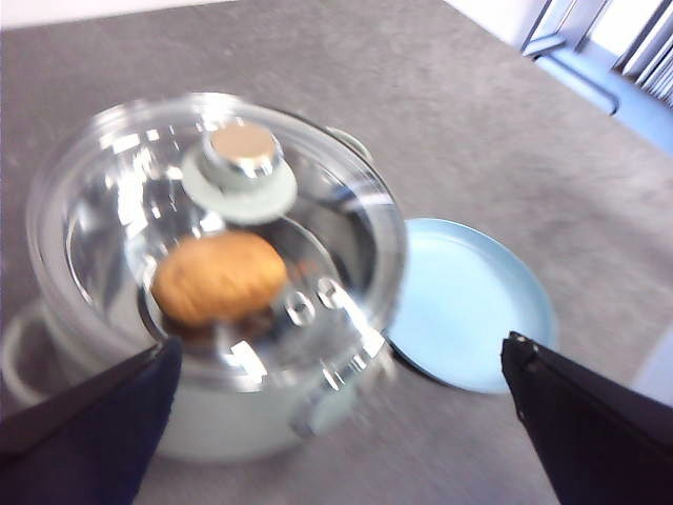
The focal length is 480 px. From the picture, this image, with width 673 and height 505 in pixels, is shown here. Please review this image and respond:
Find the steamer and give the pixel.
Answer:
(211, 422)

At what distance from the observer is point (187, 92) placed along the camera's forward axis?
607 mm

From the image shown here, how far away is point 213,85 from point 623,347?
58.2 centimetres

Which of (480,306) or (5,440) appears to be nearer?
(5,440)

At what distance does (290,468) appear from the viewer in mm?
362

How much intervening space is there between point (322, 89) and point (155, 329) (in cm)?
45.4

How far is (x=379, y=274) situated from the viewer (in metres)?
0.332

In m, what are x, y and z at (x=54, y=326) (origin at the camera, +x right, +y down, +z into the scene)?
(-0.160, 0.041, 0.265)

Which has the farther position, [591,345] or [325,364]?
[591,345]

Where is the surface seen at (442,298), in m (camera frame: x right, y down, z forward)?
(0.102, 0.047, 0.496)

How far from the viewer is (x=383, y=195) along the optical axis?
1.227ft

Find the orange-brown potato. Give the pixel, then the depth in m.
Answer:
(219,276), 0.333 m

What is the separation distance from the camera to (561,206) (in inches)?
25.79

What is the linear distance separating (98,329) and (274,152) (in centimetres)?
14.0

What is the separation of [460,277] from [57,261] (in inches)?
15.05

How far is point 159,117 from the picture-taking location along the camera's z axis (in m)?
0.355

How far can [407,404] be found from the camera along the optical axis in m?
0.417

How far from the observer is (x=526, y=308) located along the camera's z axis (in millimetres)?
510
